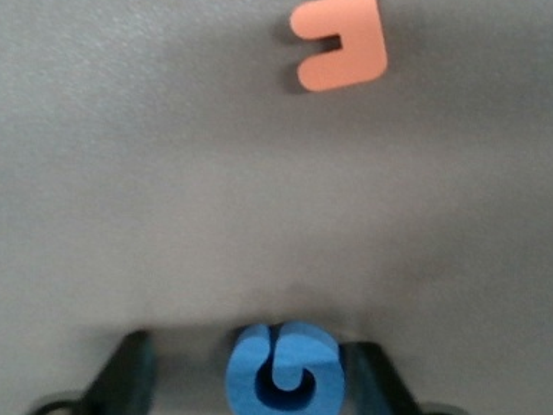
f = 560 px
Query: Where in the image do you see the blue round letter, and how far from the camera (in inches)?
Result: (284, 382), 5.8 inches
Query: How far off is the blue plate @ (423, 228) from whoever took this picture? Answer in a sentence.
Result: No blue plate in view, so I can't say.
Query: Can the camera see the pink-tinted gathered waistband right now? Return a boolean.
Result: False
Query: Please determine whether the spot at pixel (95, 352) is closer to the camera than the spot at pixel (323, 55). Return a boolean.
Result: False
